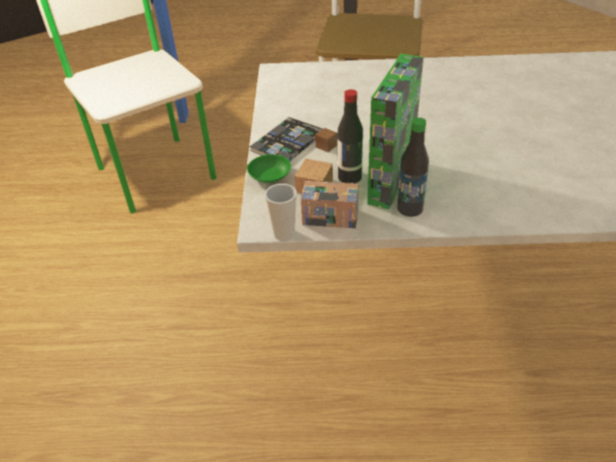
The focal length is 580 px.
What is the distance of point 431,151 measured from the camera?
1497 mm

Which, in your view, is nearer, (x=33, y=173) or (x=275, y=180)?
(x=275, y=180)

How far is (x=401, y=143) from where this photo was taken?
1.29 metres

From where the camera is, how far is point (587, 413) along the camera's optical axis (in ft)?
5.48

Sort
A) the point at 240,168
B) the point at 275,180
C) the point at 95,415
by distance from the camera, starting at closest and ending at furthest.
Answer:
1. the point at 275,180
2. the point at 95,415
3. the point at 240,168

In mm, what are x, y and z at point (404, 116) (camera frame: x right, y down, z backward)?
(208, -245, -1247)

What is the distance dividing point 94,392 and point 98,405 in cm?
5.3

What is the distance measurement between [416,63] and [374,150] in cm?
21.6

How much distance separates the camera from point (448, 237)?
4.129 feet

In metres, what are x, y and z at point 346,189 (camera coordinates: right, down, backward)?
(0.084, -0.092, -1.273)

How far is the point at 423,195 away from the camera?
1.28 metres

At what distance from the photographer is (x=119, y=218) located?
240.7 cm

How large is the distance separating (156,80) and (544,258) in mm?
1641

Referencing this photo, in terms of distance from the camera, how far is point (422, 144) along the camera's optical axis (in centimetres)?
120.1

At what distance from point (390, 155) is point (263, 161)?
37.3 cm

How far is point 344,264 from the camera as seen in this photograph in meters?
2.16

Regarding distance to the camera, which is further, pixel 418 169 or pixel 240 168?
pixel 240 168
